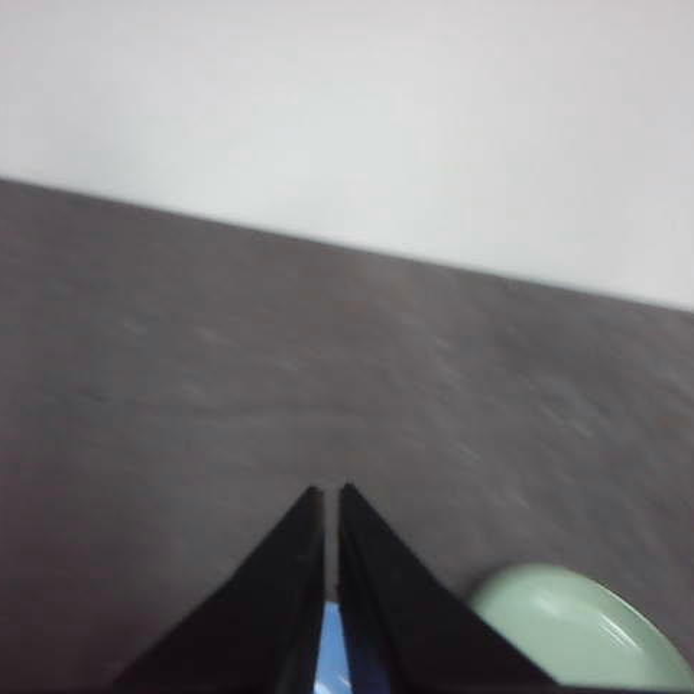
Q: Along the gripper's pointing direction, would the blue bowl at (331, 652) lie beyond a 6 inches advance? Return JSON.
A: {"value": true}
